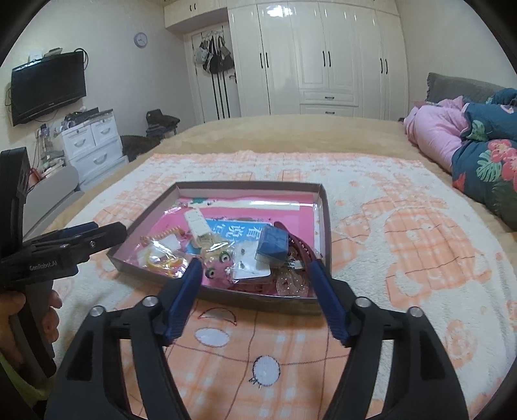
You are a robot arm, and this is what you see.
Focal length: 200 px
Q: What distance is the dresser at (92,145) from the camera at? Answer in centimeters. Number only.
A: 107
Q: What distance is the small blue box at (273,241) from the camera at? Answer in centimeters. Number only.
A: 21
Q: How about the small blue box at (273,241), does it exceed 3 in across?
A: no
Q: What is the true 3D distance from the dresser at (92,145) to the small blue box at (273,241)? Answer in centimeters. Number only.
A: 164
